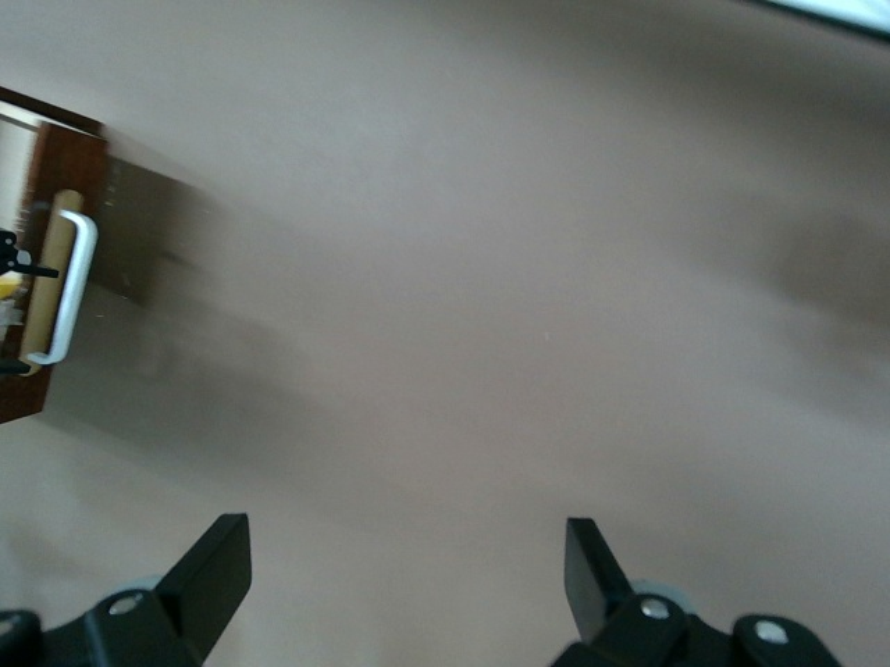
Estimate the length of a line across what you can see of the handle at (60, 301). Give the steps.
True size ≈ 16.5 cm
Edges: (46, 364), (81, 214)
Size in pixels = √((81 - 46)² + (364 - 214)²) = 154 px
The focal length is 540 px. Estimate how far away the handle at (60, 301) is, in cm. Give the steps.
Depth = focal length × true size / size in pixels = 540 × 16.5 / 154 = 57.9 cm
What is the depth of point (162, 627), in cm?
10.3
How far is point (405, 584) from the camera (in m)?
0.684
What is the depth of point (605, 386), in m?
0.613
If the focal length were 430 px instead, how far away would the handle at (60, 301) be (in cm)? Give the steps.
Depth = focal length × true size / size in pixels = 430 × 16.5 / 154 = 46.1 cm
